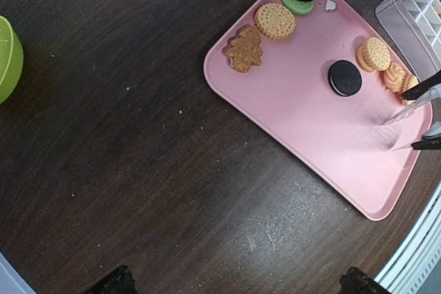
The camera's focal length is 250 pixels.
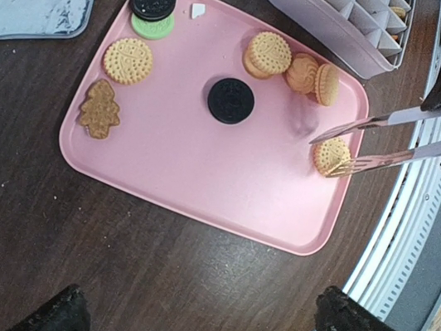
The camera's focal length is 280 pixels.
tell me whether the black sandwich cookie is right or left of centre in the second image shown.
left

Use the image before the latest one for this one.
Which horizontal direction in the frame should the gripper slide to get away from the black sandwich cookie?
left

